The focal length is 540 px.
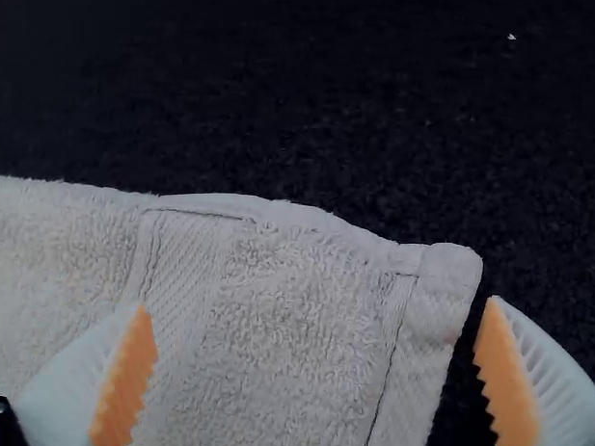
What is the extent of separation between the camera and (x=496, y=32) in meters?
0.149

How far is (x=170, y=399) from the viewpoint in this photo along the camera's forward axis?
0.115 m

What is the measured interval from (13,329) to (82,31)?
12.9 cm

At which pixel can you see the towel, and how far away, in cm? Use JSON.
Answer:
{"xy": [271, 326], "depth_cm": 11.6}

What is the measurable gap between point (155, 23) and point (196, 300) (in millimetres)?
116

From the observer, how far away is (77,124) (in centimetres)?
16.8

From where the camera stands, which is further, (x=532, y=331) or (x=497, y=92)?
(x=497, y=92)

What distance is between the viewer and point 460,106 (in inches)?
5.48

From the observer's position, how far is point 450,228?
12.4 cm

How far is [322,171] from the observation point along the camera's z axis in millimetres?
139

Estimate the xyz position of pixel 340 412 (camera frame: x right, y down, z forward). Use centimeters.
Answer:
(0.9, 3.9, 10.3)

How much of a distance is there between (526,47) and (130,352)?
0.459 ft

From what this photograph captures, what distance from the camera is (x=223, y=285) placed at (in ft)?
0.407

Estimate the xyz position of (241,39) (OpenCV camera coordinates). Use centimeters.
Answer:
(-1.9, -6.1, 16.8)

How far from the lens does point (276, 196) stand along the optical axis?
13.8 centimetres

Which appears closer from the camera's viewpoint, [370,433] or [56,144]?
[370,433]

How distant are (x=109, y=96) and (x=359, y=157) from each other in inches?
3.61

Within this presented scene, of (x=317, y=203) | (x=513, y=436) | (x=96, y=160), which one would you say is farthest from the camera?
(x=96, y=160)
